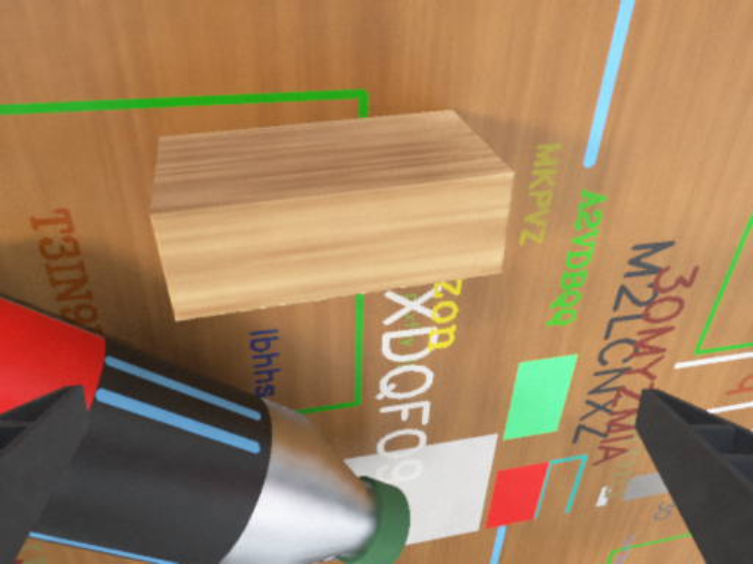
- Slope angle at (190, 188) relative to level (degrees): 90°
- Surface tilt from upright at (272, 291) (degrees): 90°
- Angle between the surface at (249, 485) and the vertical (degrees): 43°
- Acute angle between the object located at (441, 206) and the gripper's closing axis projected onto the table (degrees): 2°
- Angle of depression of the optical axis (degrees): 53°
